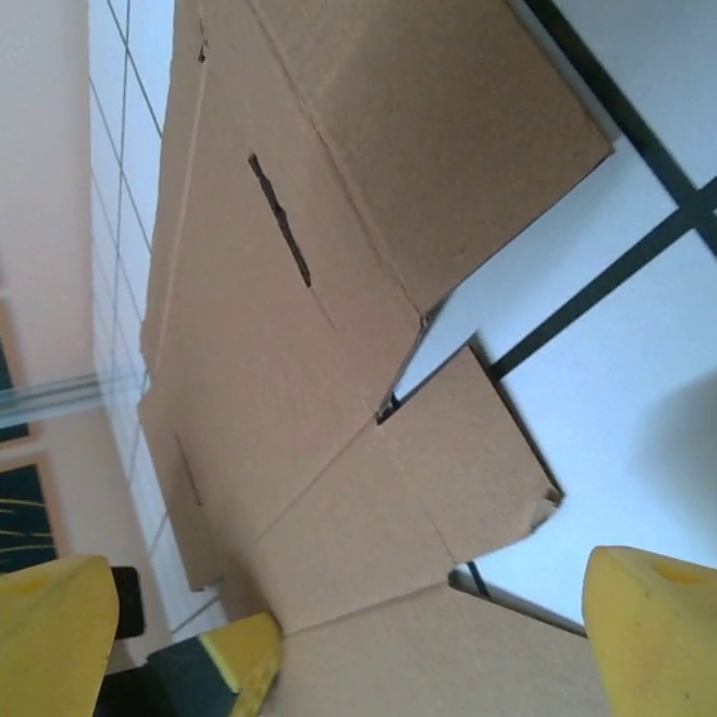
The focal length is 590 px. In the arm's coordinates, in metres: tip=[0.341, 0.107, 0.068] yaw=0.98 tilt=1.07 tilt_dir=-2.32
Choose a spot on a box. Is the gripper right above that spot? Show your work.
Box: at (359, 148)
Where the gripper would land: (592, 487)
Offset right in the picture ≈ -0.083 m
Offset up in the picture ≈ 0.067 m
Picture right, in the arm's axes = (cos(yaw), sin(yaw)) = (cos(0.98), sin(0.98)) = (0.557, 0.830)
Picture up, in the arm's axes = (-sin(yaw), cos(yaw)) = (-0.830, 0.557)
Move = offset right · picture right + offset up · picture up = -0.083 · (0.557, 0.830) + 0.067 · (-0.830, 0.557) = (-0.102, -0.032) m
Target = tip + move = (0.341, 0.107) + (-0.102, -0.032) = (0.239, 0.075) m
Distance to move = √((-0.102)² + (-0.032)²) = 0.107 m
Lined up (within 0.02 m)? 0.107 ≥ 0.02, so no
